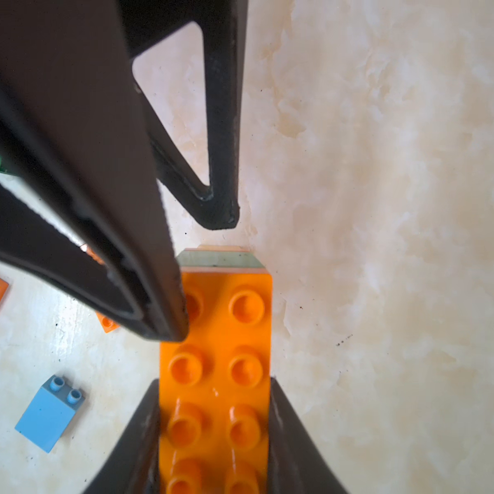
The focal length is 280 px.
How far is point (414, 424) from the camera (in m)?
0.222
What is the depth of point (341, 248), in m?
0.215
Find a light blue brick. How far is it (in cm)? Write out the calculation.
Location: (56, 404)
Opposite edges: (32, 400), (68, 424)
Span in the image = sqrt((68 - 32)**2 + (424 - 400)**2) = 43 px
Physical span ~ 3.2 cm
Depth = focal length * physical span / span in the image = 280 * 3.2 / 43 = 20.8 cm
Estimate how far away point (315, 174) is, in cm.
21.1
